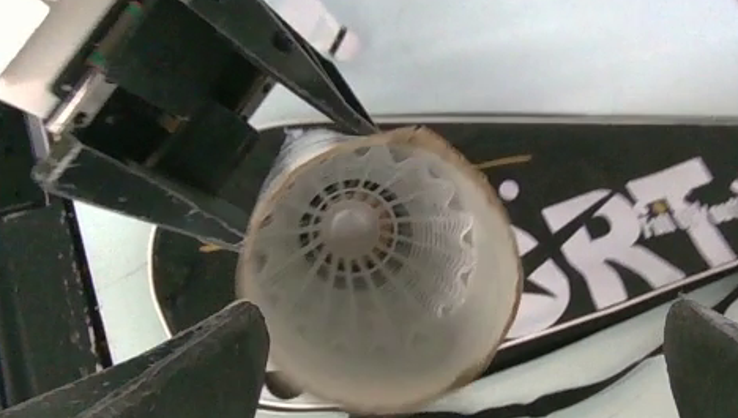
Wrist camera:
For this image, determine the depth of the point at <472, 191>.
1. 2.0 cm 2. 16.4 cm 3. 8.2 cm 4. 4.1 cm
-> 2.
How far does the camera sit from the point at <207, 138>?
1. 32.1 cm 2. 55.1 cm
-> 1.
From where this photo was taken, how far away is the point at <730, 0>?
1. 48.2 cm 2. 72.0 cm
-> 2.
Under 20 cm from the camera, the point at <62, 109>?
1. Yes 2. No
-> 2.
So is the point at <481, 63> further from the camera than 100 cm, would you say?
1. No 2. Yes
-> 1.
